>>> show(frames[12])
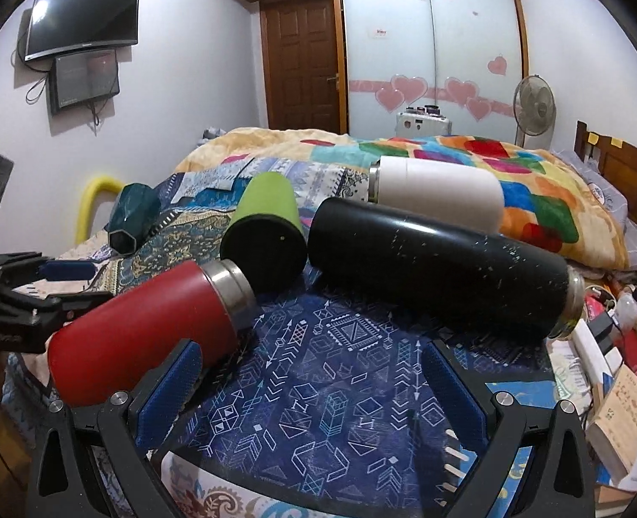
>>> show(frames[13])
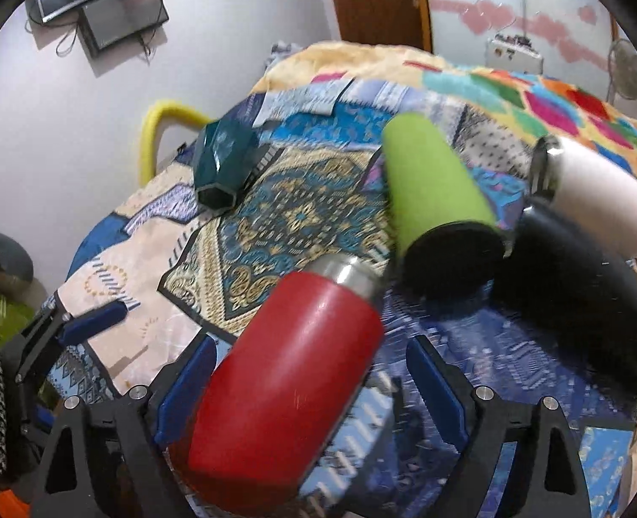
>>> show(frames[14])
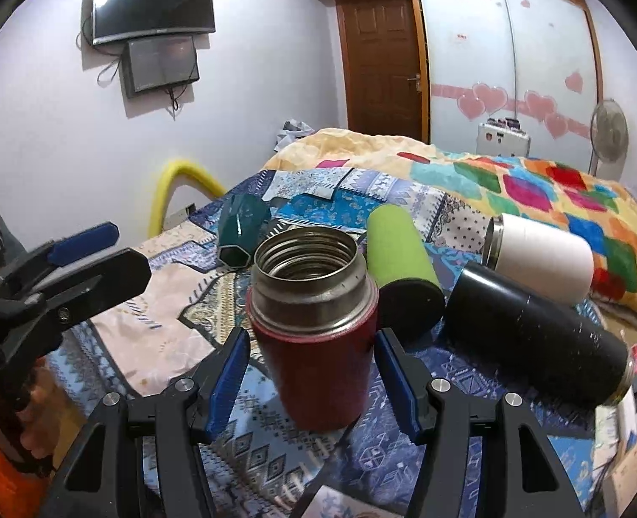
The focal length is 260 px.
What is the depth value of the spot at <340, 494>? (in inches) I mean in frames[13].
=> 3.6 inches
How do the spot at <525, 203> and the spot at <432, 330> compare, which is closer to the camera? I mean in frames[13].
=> the spot at <432, 330>
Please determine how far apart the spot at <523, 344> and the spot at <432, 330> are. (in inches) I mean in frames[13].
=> 2.6 inches
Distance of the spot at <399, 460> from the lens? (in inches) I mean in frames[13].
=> 3.9 inches
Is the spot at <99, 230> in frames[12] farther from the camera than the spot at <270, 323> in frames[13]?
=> yes
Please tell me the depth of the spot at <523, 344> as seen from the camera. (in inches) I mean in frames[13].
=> 4.8 inches
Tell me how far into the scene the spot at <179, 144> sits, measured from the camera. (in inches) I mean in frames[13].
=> 44.3 inches
